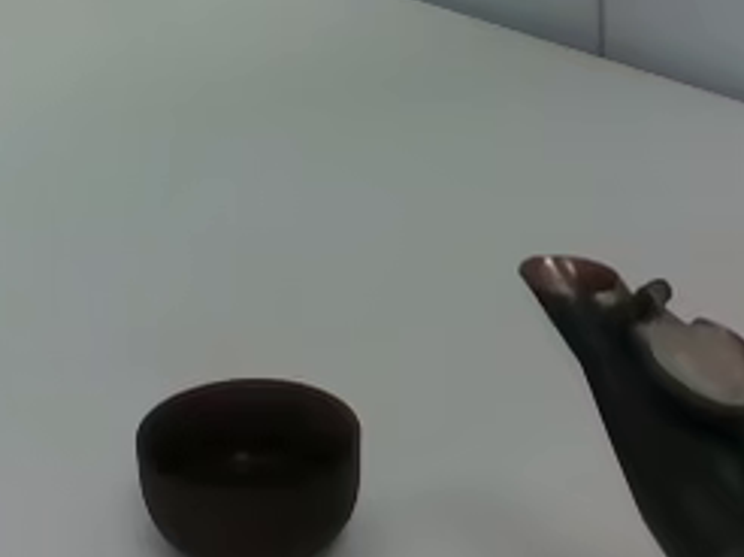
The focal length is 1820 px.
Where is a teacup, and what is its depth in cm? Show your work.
Pixel: (252, 470)
Edges: (140, 479), (358, 479)
Apparent span = 358 - 140 = 218 px
Actual span ≈ 4.9 cm
Depth = focal length × actual span / apparent span = 1820 × 4.9 / 218 = 40.9 cm
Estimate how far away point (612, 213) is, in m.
0.605
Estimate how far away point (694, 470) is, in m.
0.332
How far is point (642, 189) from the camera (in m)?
0.623
